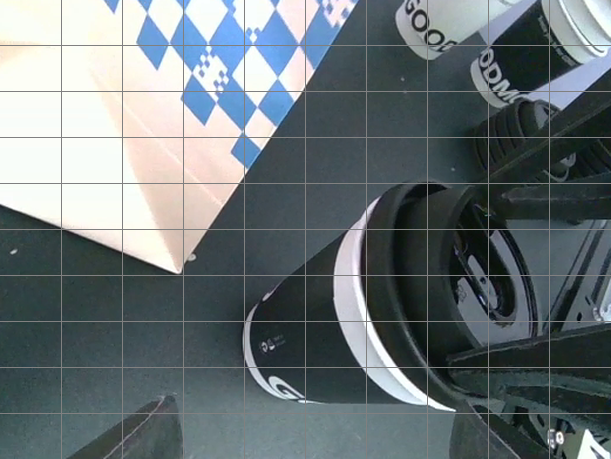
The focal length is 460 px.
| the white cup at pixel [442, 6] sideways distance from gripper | 10.9 cm right |
